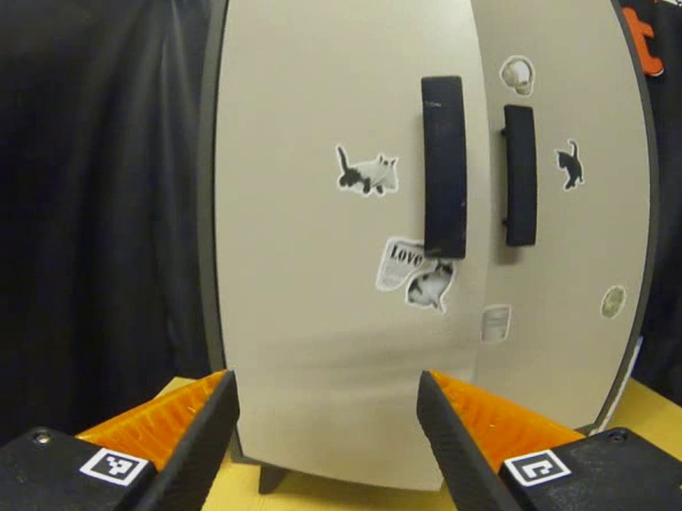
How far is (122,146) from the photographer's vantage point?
0.636 metres

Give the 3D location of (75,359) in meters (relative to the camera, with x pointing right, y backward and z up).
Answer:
(-0.449, -0.489, -0.221)

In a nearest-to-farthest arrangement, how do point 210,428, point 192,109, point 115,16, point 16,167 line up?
1. point 210,428
2. point 16,167
3. point 115,16
4. point 192,109

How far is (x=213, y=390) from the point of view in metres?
0.133

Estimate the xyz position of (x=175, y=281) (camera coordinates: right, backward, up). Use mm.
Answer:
(-393, -816, -78)

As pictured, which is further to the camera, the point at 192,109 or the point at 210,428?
the point at 192,109

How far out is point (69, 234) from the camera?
49.5 centimetres

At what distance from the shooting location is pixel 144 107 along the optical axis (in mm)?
701

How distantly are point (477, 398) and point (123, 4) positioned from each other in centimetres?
95.5

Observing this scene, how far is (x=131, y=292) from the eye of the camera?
26.91 inches

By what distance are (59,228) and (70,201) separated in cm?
5.9

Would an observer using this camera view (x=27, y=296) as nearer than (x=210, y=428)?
No

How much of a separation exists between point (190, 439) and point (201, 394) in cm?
3.5

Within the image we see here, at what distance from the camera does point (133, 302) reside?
0.685 metres

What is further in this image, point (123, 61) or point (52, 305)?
point (123, 61)

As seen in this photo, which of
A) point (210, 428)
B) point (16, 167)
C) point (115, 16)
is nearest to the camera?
point (210, 428)

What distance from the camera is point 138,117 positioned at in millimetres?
683

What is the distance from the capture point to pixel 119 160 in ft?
2.067

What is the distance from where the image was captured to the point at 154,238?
78.4 centimetres

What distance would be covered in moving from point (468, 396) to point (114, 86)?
814mm

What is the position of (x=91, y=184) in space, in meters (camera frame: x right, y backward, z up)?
(-0.455, -0.547, 0.133)

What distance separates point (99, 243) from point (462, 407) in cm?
67.8

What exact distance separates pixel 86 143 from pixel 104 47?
0.240 meters
